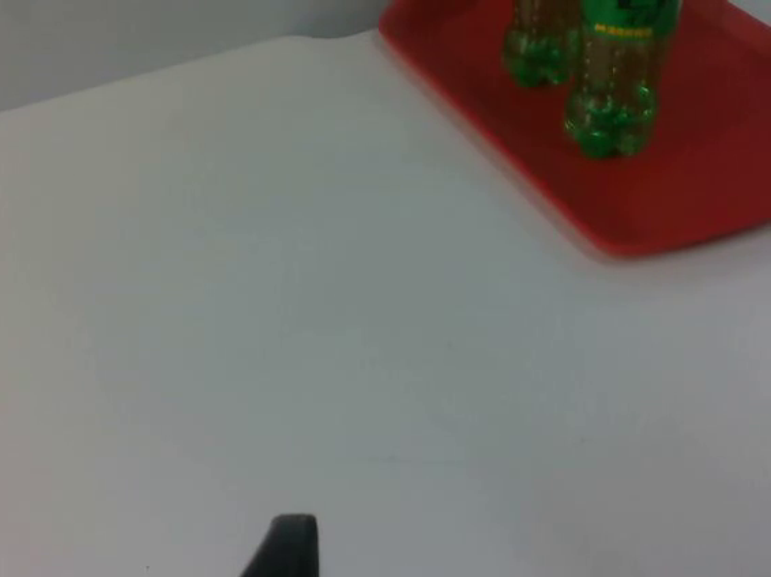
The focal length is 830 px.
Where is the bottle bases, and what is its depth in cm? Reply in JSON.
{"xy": [610, 82], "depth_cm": 56.2}
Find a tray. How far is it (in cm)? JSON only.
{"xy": [703, 151], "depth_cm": 58.8}
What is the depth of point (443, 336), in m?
0.506
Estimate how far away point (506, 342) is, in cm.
49.8
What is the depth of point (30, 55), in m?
0.682
